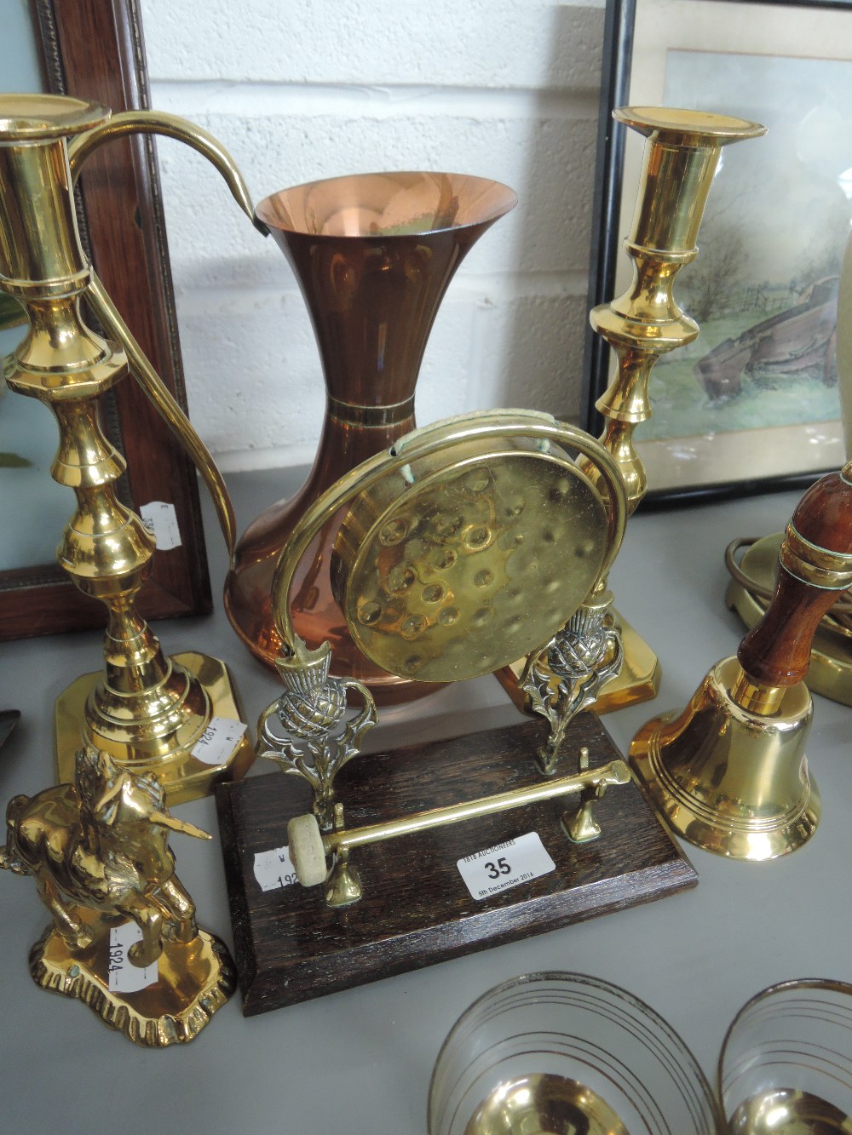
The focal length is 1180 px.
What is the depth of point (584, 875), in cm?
50.0
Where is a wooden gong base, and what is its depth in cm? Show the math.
Position in the image: (428, 862)
Opposite edges: (233, 907), (656, 818)
Apparent size = sqrt((656 - 233)^2 + (907 - 818)^2) = 432 px
Real size: about 18.3 cm
Distance = focal length * real size / apparent size = 1180 * 18.3 / 432 = 50.0 cm
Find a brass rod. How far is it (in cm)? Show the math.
Position in the image: (475, 808)
Opposite edges: (323, 847), (627, 770)
Apparent size = sqrt((627 - 323)^2 + (847 - 770)^2) = 314 px
Real size: about 13.1 cm
Distance = focal length * real size / apparent size = 1180 * 13.1 / 314 = 49.2 cm
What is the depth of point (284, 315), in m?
0.668
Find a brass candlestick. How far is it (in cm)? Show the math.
Position in the image: (647, 329)
Opposite edges: (598, 711), (684, 111)
Apparent size = sqrt((684 - 598)^2 + (711 - 111)^2) = 606 px
Real size: about 24.3 cm
Distance = focal length * real size / apparent size = 1180 * 24.3 / 606 = 47.3 cm
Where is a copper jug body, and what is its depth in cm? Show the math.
Position in the image: (366, 368)
Opposite edges: (271, 663), (402, 173)
Apparent size = sqrt((402 - 271)^2 + (663 - 173)^2) = 507 px
Real size: about 22.4 cm
Distance = focal length * real size / apparent size = 1180 * 22.4 / 507 = 52.1 cm
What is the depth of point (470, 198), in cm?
53.0
